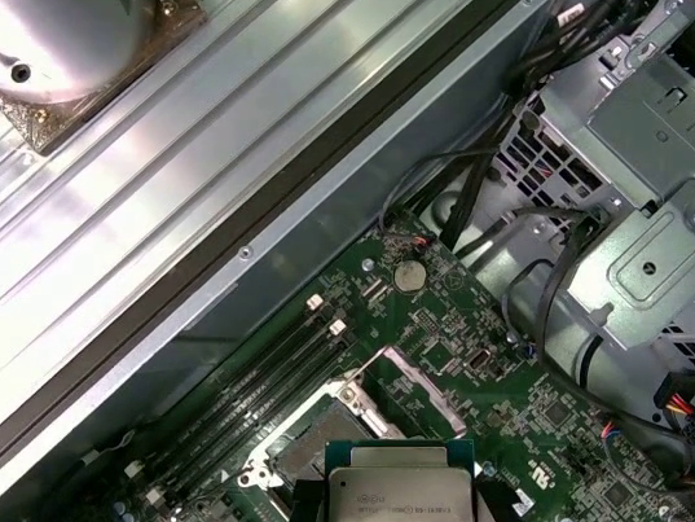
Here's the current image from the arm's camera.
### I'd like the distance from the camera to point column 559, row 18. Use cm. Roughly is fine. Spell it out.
Twenty-five centimetres.

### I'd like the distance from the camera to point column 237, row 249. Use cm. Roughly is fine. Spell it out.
Eighteen centimetres.

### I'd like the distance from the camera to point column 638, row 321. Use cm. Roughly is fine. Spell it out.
Twenty-three centimetres.

